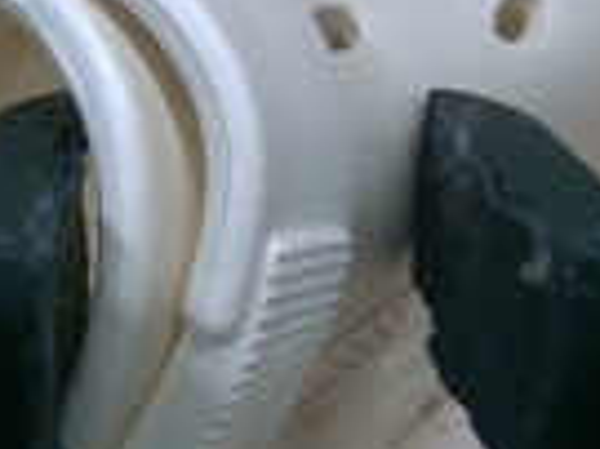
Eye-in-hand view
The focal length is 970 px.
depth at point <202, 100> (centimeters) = 7.9
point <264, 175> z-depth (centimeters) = 7.8
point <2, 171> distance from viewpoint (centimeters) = 8.0
